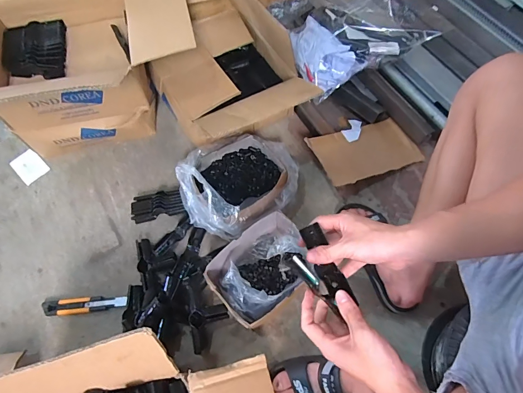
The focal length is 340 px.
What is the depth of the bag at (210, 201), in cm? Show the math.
Endpoints: (186, 211), (286, 148)
True size ~ 26.9 cm
Size in pixels = sqrt((286 - 186)**2 + (211 - 148)**2) = 118 px
Distance = focal length * true size / size in pixels = 340 * 26.9 / 118 = 77.5 cm
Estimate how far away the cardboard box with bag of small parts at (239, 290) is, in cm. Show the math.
Endpoints: (222, 303), (297, 229)
True size ~ 21.7 cm
Size in pixels = sqrt((297 - 222)**2 + (303 - 229)**2) = 105 px
Distance = focal length * true size / size in pixels = 340 * 21.7 / 105 = 70.3 cm
